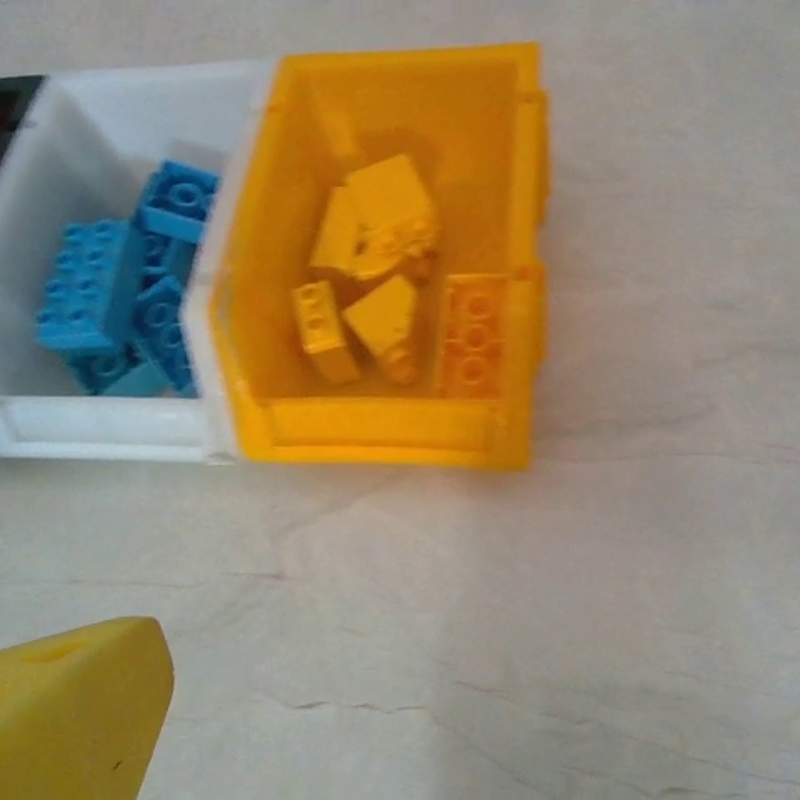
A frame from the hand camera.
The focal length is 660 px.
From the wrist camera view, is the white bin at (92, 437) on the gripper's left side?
yes

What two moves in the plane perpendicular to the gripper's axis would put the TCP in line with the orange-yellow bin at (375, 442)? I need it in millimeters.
left: 45, then down: 57

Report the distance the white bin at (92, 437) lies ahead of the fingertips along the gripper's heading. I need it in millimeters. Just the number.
172

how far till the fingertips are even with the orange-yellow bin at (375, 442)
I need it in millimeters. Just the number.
158

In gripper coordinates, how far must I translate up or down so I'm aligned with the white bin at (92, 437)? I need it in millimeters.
down: 63

